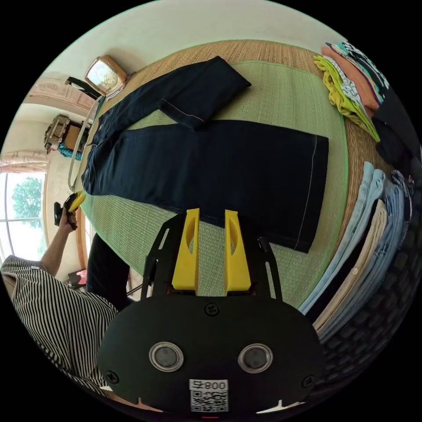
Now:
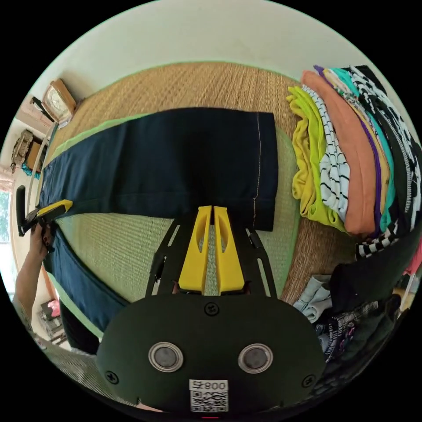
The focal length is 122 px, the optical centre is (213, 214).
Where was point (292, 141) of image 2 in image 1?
[323, 82]
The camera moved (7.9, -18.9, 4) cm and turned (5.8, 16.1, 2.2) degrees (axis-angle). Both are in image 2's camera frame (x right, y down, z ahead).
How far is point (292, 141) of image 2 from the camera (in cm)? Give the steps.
In image 1: (323, 82)
Lens distortion: too large to triangulate
Depth by eye ≈ 15.5 cm
